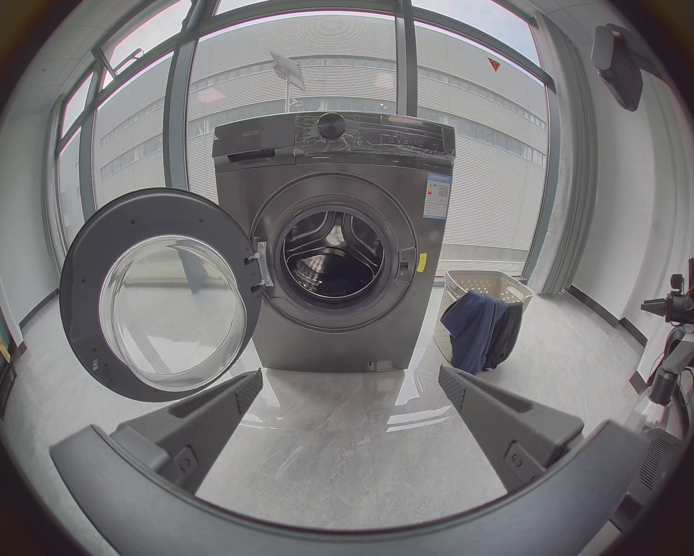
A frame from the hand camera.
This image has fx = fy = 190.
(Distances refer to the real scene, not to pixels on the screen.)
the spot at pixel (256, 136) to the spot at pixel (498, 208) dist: 167.3 cm.
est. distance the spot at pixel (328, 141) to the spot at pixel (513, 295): 98.1 cm.
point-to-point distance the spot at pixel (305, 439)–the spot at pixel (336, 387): 22.4 cm.
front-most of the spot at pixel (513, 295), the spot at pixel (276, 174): The spot at pixel (276, 174).
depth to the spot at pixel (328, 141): 34.7 cm.
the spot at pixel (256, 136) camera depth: 33.4 cm.
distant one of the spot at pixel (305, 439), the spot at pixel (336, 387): The spot at pixel (336, 387).
